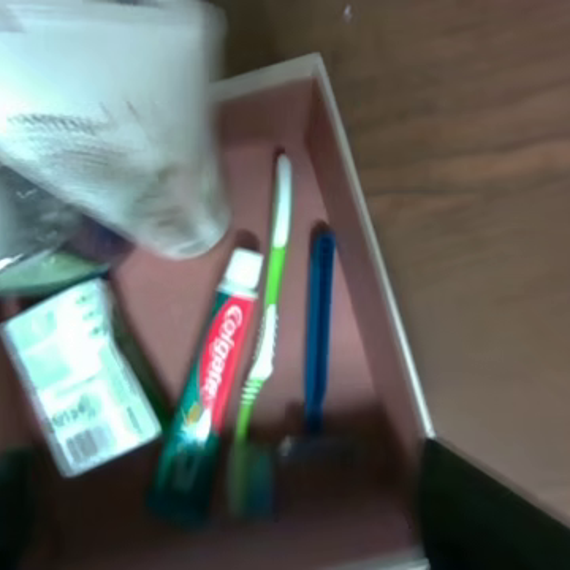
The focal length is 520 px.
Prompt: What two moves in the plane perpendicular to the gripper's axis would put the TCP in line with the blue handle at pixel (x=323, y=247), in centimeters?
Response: To line the gripper up with the blue handle at pixel (x=323, y=247) in its own frame, it should move 5.9 cm to the right and 3.0 cm down.

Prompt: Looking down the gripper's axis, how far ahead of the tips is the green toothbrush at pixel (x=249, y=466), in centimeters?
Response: Moving straight along its axis, the tool tip reaches the level of the green toothbrush at pixel (x=249, y=466) after 12.8 cm.

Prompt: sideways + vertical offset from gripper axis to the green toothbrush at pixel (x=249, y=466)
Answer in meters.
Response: Aligning the claw with the green toothbrush at pixel (x=249, y=466) in the end effector's frame takes 0.019 m to the right and 0.130 m down.

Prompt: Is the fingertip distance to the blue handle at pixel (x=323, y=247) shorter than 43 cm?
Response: yes

